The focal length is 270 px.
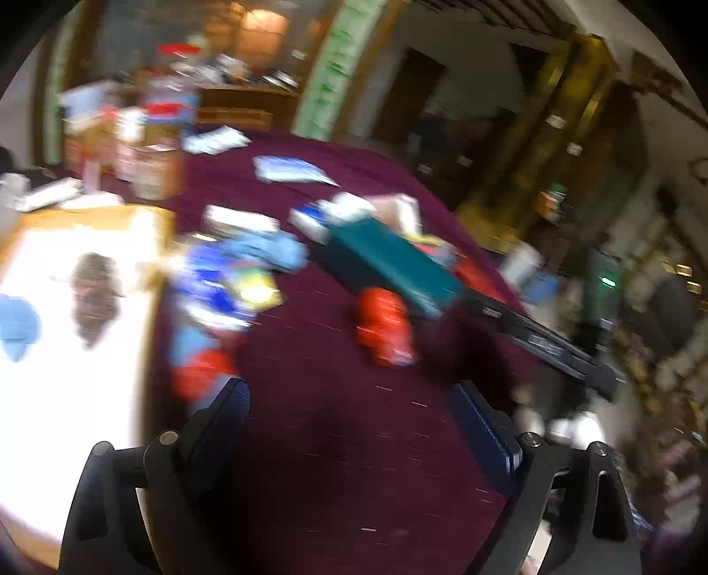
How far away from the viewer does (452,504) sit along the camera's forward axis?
17.8 centimetres

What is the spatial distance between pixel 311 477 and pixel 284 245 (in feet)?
0.728

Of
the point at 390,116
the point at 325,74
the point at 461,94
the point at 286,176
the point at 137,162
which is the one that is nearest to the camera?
the point at 137,162

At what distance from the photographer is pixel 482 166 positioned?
1859 millimetres

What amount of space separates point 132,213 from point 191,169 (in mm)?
223

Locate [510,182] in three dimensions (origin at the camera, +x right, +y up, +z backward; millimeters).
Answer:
(1297, 982, -1752)

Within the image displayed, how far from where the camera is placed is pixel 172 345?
0.179 metres

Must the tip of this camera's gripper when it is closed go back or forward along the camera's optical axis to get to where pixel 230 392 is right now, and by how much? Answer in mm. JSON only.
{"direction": "back", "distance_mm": 32}

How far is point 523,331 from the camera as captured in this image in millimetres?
169

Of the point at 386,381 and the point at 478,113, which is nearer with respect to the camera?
the point at 386,381

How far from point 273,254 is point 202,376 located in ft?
0.488

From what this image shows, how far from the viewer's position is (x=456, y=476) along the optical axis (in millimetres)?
200

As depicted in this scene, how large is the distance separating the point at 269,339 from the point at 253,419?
73 millimetres

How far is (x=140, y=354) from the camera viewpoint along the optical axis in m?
0.159

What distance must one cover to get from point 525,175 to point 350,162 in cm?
180.8

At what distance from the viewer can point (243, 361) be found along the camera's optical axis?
201 millimetres

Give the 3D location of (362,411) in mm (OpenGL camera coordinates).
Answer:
(10, -89, -215)

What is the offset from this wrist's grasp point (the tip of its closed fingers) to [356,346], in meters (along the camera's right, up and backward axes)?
(0.007, -0.005, -0.130)

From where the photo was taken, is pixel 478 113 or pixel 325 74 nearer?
pixel 325 74

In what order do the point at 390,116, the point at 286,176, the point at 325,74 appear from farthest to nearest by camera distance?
1. the point at 390,116
2. the point at 325,74
3. the point at 286,176

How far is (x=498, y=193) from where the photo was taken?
6.094 ft

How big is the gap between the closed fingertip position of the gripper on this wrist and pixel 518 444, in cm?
8.5

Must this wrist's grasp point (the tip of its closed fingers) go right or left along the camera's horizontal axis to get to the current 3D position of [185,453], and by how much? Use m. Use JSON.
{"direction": "left", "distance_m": 0.048}

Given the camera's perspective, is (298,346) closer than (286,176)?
Yes

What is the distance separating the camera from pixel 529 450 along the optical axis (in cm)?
6.2

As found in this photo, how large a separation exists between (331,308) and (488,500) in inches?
10.21

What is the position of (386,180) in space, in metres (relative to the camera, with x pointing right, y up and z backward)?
(0.094, 0.316, -0.635)
